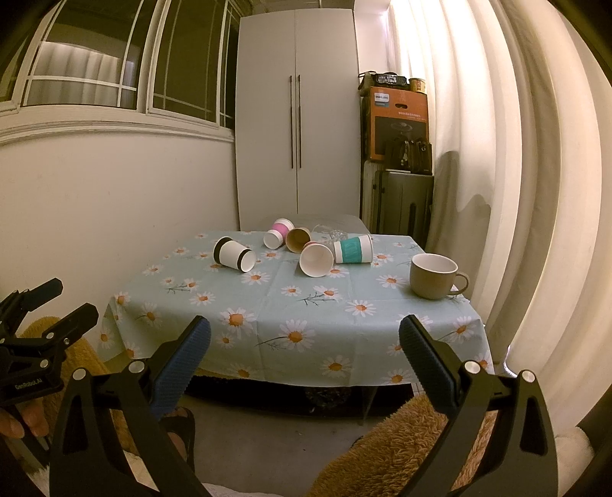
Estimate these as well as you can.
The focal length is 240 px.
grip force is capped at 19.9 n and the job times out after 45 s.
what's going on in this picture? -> a gripper's jaws are in front of a table with a daisy-print cloth, with several paper cups lying around and a mug on the right.
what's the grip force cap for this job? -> 19.9 n
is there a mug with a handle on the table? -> yes, there is.
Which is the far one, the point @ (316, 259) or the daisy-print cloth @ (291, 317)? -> the point @ (316, 259)
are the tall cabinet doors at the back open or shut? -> they're shut.
